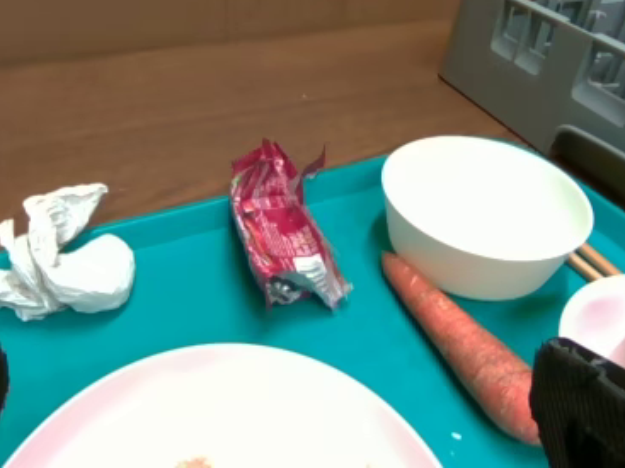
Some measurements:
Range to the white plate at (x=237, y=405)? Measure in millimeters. 250 millimeters
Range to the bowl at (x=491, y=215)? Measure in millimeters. 356 millimeters
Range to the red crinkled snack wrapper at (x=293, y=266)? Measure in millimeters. 322 millimeters
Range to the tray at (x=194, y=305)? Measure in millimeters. 311 millimeters
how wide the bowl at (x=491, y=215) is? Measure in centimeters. 11.4 centimeters
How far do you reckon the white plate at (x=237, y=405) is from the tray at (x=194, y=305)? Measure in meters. 0.074 meters
